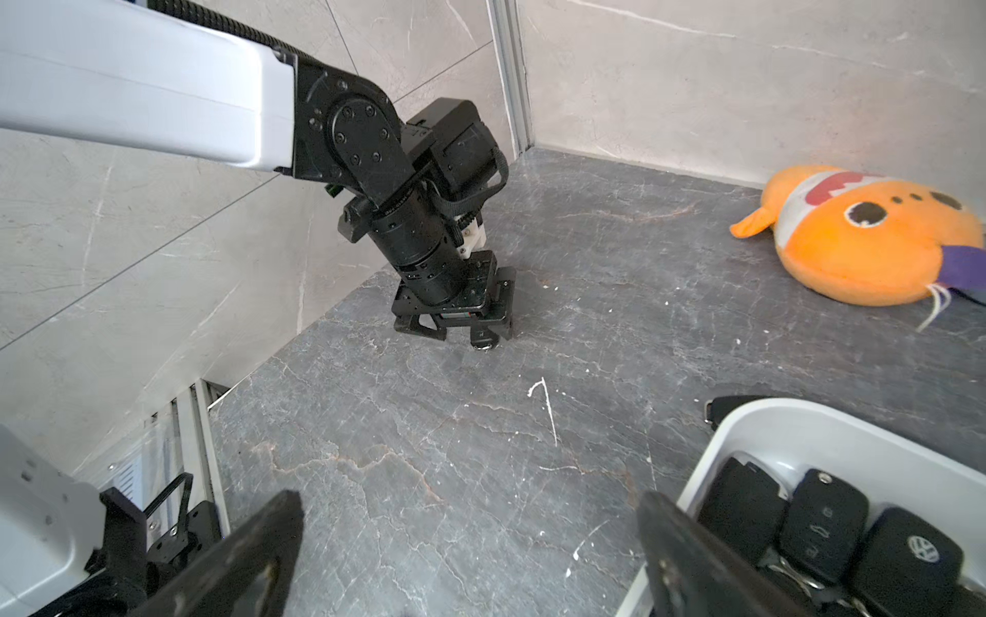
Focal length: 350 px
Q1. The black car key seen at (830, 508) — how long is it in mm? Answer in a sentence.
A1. The longest visible dimension of the black car key seen at (830, 508) is 64 millimeters.

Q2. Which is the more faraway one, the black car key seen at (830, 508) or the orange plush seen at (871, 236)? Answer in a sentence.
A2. Between the black car key seen at (830, 508) and the orange plush seen at (871, 236), the greater distance from the camera belongs to the orange plush.

